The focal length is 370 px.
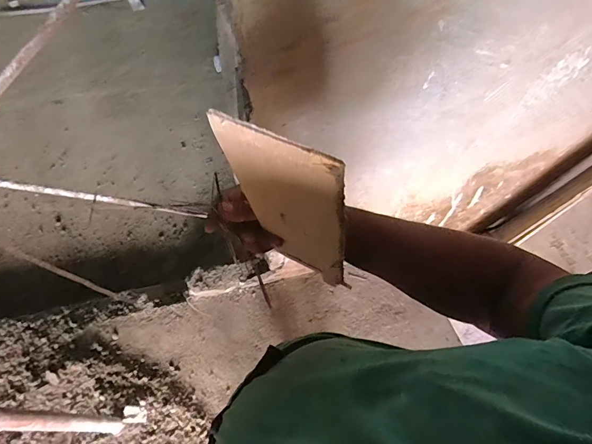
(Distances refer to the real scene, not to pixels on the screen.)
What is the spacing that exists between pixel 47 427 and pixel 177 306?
0.612 metres

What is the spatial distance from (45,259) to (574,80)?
6.455ft

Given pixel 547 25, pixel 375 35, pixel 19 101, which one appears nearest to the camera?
pixel 375 35

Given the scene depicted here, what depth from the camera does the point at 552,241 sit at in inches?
53.52

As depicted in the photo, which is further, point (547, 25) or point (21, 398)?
point (21, 398)

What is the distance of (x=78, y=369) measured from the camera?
1269mm

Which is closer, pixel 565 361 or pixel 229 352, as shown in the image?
pixel 565 361

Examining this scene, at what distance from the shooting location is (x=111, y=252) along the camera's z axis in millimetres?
1641

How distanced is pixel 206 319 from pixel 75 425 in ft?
1.761

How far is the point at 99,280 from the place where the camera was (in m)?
1.608

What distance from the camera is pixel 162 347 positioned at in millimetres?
1344

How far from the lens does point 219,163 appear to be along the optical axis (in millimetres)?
1893

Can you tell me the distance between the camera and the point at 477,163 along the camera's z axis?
1120 millimetres

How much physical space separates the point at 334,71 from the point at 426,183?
54.3 centimetres

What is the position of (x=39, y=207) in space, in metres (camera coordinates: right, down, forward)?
(-1.226, -0.069, 1.714)

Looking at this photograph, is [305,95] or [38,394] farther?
[38,394]

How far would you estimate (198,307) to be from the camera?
4.629 ft

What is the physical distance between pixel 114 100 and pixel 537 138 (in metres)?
2.100

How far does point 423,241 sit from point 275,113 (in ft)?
1.418

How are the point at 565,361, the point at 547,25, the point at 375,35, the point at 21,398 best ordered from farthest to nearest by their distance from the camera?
1. the point at 21,398
2. the point at 547,25
3. the point at 375,35
4. the point at 565,361

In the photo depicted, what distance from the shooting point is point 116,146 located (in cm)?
195.2

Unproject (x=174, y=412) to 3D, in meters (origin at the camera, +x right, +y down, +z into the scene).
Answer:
(-0.411, 0.640, 1.230)

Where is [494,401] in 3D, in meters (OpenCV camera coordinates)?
(0.113, 0.103, 0.219)
